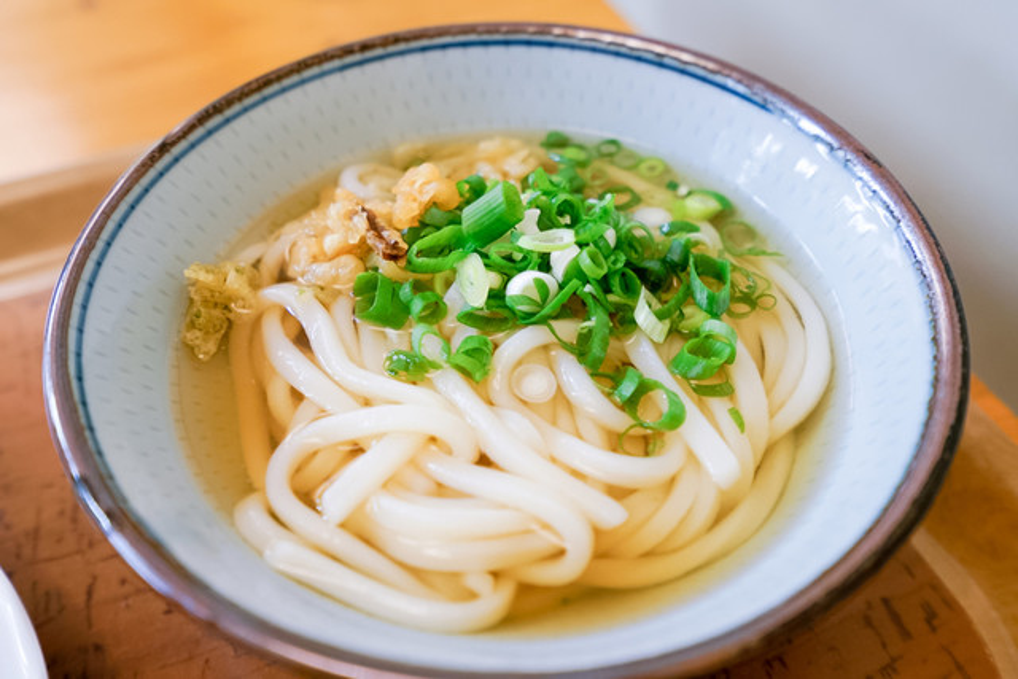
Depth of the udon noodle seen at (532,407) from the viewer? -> 21.7 centimetres
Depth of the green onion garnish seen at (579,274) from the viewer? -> 21.5 centimetres
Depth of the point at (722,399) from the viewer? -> 21.7 centimetres
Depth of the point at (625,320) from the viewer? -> 22.0 centimetres
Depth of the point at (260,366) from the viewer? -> 23.4 centimetres
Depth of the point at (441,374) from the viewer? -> 21.5 centimetres
